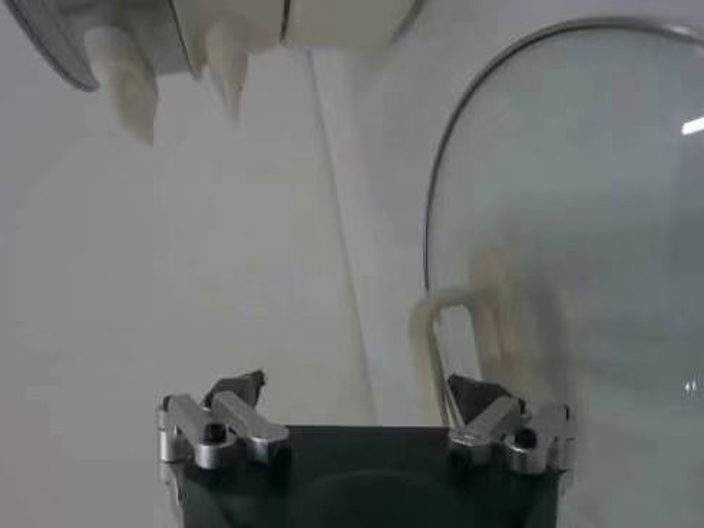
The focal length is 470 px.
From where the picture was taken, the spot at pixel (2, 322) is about 0.56 m away.
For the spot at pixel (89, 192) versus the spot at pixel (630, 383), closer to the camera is the spot at pixel (630, 383).
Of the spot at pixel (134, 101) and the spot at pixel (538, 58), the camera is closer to the spot at pixel (538, 58).
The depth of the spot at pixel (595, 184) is 0.19 m.
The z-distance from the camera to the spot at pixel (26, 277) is 0.57 m.
